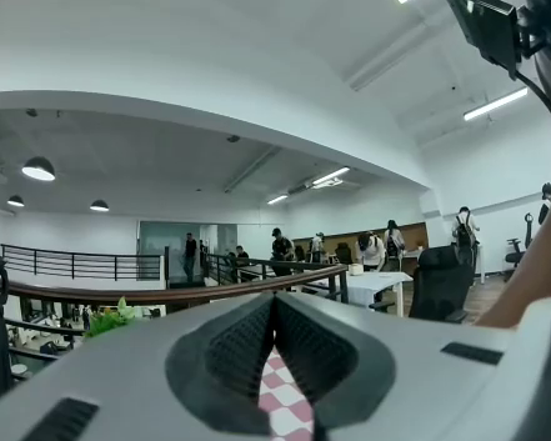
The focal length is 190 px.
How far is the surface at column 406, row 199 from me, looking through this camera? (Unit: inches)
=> 165.1 inches.
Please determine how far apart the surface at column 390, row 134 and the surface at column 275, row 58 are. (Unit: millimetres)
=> 2298 millimetres.
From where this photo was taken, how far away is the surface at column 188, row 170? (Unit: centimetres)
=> 454.0 centimetres.
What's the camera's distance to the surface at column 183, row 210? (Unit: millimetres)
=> 5230 millimetres.
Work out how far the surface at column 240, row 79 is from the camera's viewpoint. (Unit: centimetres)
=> 131.0 centimetres.
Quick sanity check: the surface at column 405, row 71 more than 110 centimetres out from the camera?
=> Yes.
